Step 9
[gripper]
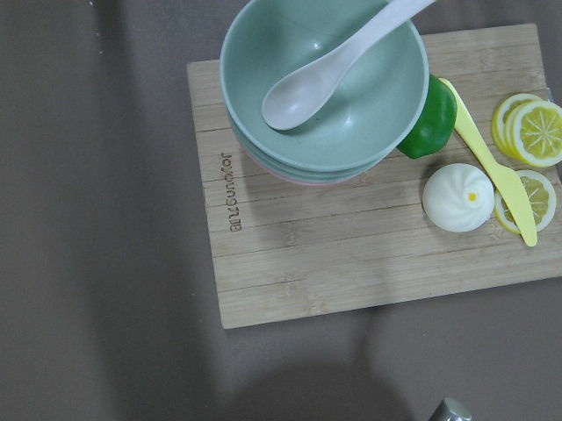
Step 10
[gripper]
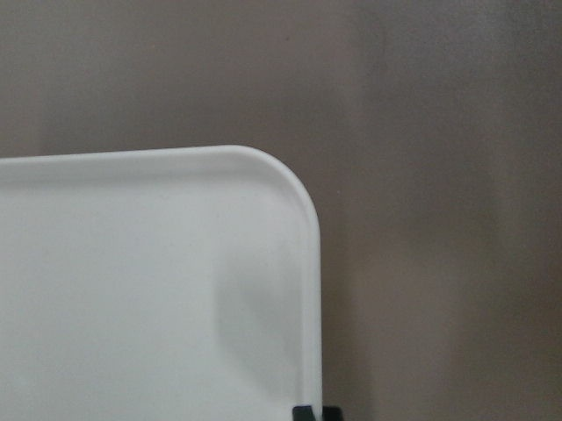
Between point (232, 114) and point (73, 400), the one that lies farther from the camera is point (232, 114).
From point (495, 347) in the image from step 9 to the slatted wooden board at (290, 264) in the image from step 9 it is 20.5 centimeters.
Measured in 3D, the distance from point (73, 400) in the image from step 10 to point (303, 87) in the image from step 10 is 23.4 centimeters.
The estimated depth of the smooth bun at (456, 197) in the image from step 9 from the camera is 34.0 centimeters.
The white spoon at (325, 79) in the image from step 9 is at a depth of 29.6 centimeters.
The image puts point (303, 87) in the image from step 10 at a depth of 28.5 centimeters.
